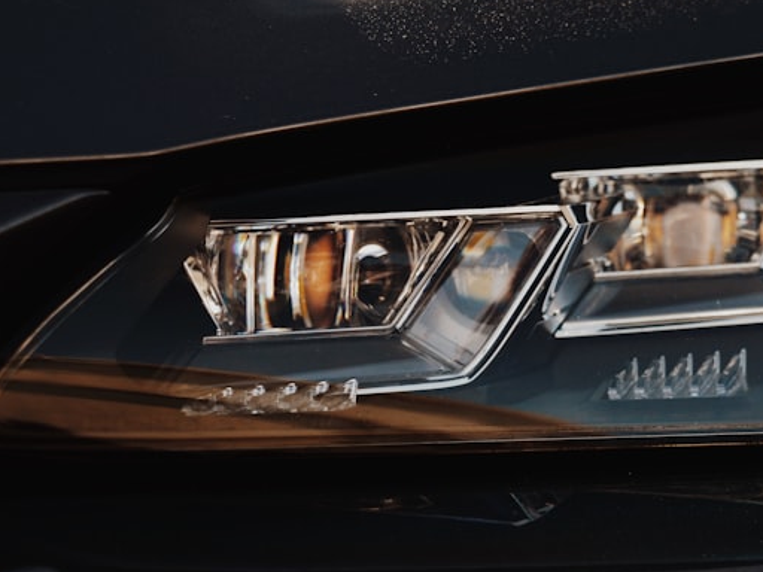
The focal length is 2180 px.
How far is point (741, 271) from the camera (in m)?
0.846
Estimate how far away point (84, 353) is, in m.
0.818
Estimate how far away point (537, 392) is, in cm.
83.2
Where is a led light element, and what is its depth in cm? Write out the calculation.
Location: (373, 291)
Edges: (206, 306), (549, 270)
Size in pixels = sqrt((549 - 206)^2 + (306 - 270)^2) = 345 px
Actual size ≈ 13.1 cm
Distance from the camera = focal length * actual size / size in pixels = 2180 * 13.1 / 345 = 82.8 cm
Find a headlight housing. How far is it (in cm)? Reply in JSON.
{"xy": [720, 295], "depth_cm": 84.4}
